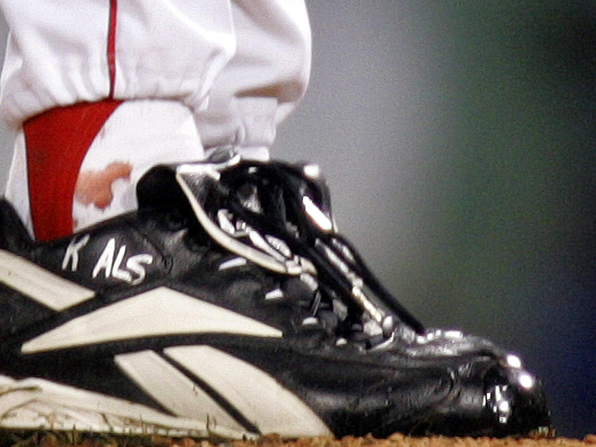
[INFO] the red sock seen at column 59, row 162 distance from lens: 122.7 cm
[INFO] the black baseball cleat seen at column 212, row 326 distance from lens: 117.1 cm
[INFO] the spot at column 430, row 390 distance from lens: 116.7 cm
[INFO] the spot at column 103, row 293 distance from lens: 117.0 cm
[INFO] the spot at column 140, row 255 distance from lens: 117.5 cm
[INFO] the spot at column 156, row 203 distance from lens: 119.8 cm
